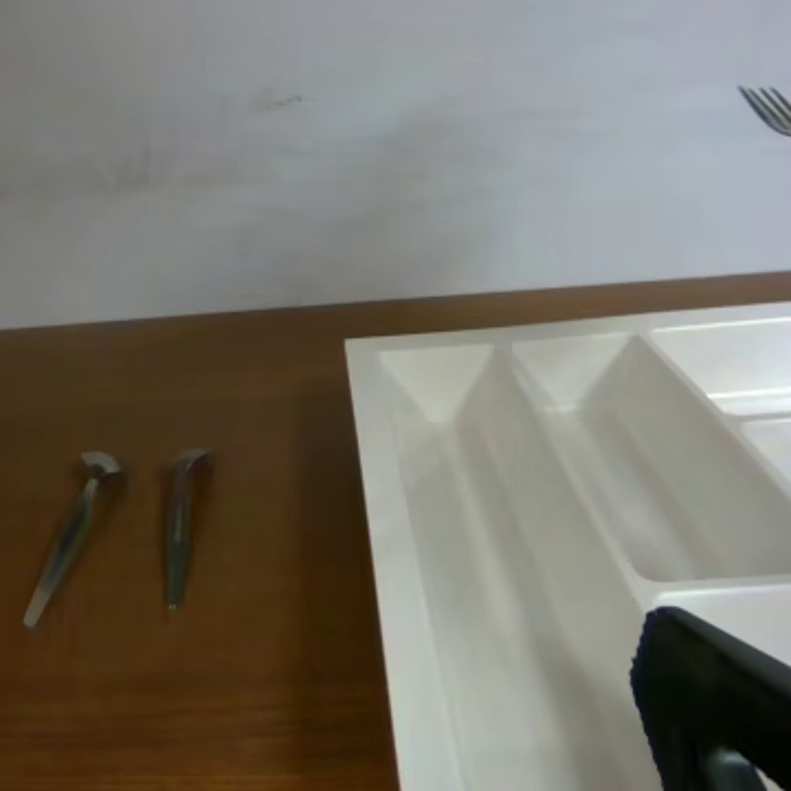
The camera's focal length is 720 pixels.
the long shiny metal handle at x=78, y=519 left/right from fingers: Left: 12.5 centimetres
the long shiny metal handle at x=78, y=519 offset from fingertips along pointing direction: 25.2 centimetres
